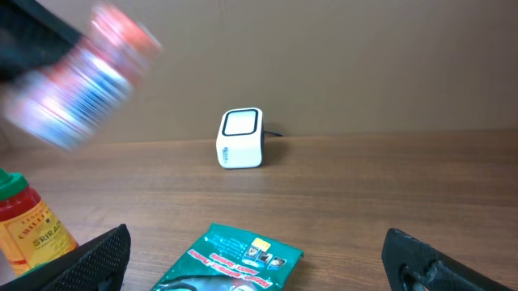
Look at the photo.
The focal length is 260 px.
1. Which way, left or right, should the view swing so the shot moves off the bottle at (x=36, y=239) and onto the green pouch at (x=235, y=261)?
Right
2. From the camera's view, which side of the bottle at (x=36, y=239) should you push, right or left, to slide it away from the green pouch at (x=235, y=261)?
Right
